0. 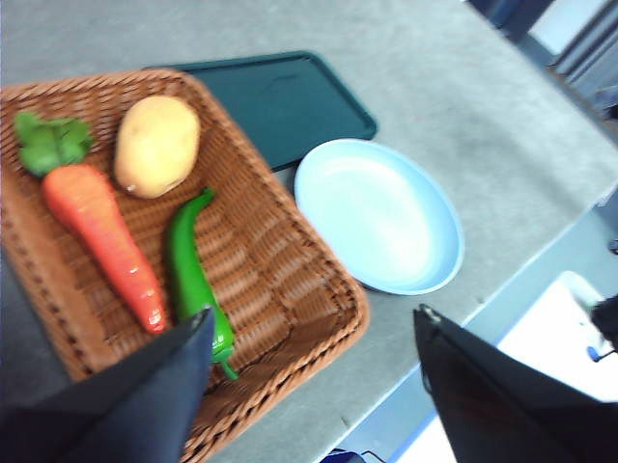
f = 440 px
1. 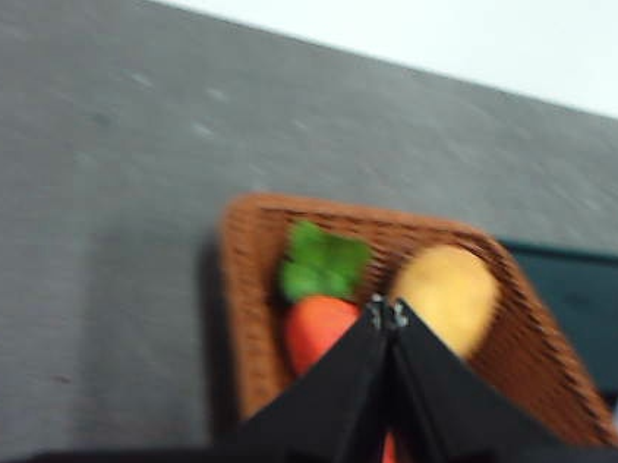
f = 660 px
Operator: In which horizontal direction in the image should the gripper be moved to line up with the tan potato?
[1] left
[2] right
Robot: 2
